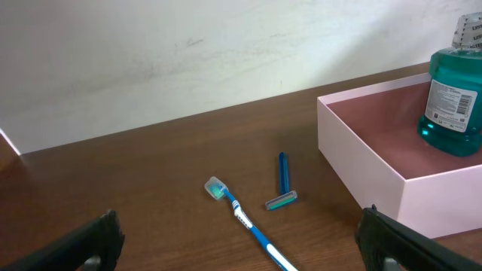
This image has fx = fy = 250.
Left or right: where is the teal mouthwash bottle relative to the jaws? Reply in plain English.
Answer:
For alignment with the teal mouthwash bottle, the direction of travel is right.
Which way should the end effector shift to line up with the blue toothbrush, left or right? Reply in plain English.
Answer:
Horizontally, the blue toothbrush is offset from the gripper to the left.
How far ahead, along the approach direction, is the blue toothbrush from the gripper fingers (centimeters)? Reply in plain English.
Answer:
In the gripper's forward direction, the gap from the tips to the blue toothbrush measures 21.4 centimeters.
